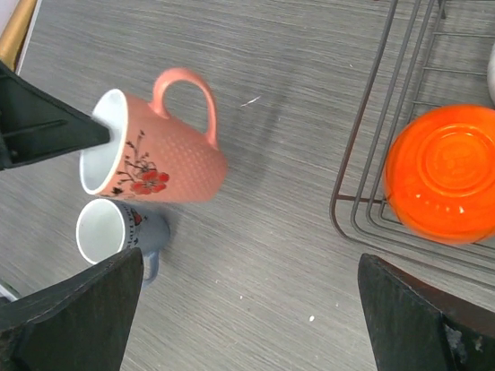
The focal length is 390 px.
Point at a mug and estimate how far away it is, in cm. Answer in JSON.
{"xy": [159, 163], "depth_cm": 28.6}
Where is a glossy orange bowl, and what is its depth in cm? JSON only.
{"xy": [460, 165], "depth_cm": 26.3}
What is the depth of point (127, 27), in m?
0.520
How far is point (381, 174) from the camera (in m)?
0.363
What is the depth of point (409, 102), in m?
0.357
